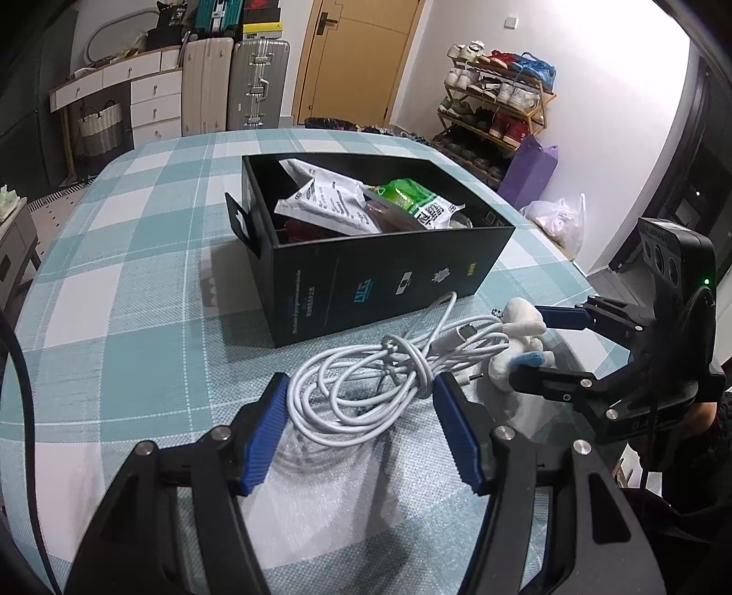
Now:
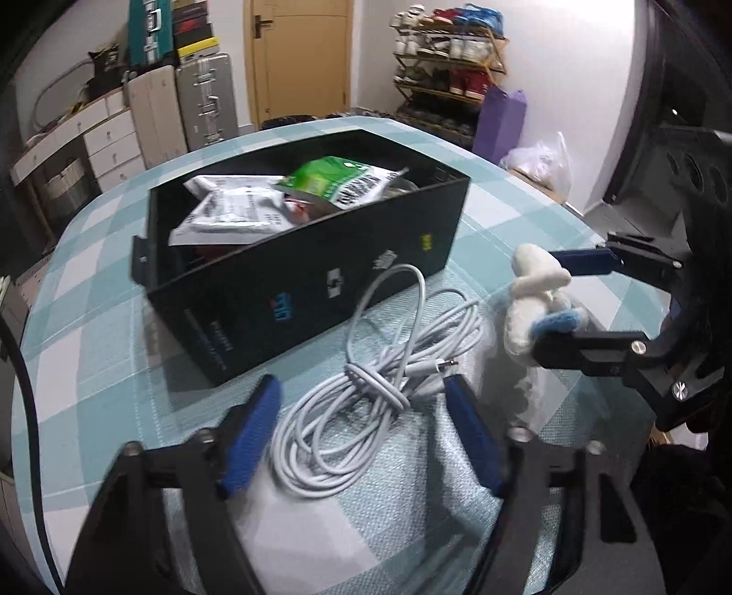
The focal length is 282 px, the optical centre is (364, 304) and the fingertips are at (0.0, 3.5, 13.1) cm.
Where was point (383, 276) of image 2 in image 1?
[435, 287]
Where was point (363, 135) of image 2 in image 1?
[429, 165]
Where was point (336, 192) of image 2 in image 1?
[417, 211]
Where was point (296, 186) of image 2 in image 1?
[385, 196]
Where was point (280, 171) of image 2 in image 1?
[358, 177]
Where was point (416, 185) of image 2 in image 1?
[471, 222]
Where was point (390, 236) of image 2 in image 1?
[449, 258]
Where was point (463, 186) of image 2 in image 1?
[508, 233]
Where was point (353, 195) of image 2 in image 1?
[429, 217]
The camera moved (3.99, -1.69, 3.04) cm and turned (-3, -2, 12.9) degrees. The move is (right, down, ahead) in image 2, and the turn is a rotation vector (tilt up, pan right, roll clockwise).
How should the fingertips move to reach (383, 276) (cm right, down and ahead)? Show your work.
Same point in image 1: (435, 287)
Lens distortion: small
Corrected for the turn = (435, 287) rotated by (3, 2, -12.9) degrees = (439, 255)
Parallax in x = 439 − 383 = 56 px
Pixels from centre = 439 − 364 = 75 px
Depth = (focal length × move right − pixels from centre × move ahead) ÷ parallax = (282 × 3.99 − 75 × 3.04) ÷ 56 = (1125.18 − 228) ÷ 56 = 897.18 ÷ 56 = 16.0 cm
Right of the camera = (x − centre x) × depth ÷ focal length = (383 − 364) × 16.0 ÷ 282 = 1.1 cm
Down from the camera = (y − centre y) × depth ÷ focal length = (276 − 304) × 16.0 ÷ 282 = -1.6 cm
Offset = (right, down, depth) − fingertips = (1.1, -1.6, 16.0) − (0.0, 3.5, 13.1) = (1.1, -5.1, 2.9) cm
Between the fingers? no
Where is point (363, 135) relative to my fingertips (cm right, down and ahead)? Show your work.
Same point in image 1: (429, 165)
Lens distortion: too large to triangulate
Depth ≈ 20.3 cm
Right of the camera ≈ -0.1 cm
Down from the camera ≈ -14.0 cm
Offset = (right, down, depth) − fingertips = (-0.1, -14.0, 20.3) − (0.0, 3.5, 13.1) = (-0.1, -17.5, 7.2) cm
Between the fingers? no
